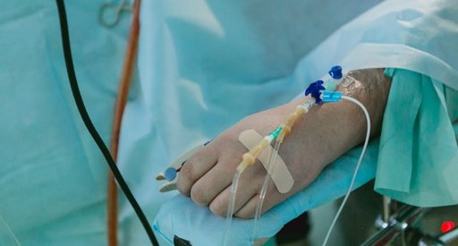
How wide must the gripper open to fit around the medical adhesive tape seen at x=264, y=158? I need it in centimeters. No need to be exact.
Around 2 cm, I'd say.
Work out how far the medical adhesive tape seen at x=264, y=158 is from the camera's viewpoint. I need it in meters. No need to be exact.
Somewhere near 0.77 m.
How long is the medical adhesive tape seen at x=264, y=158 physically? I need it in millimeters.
Somewhere around 68 mm.
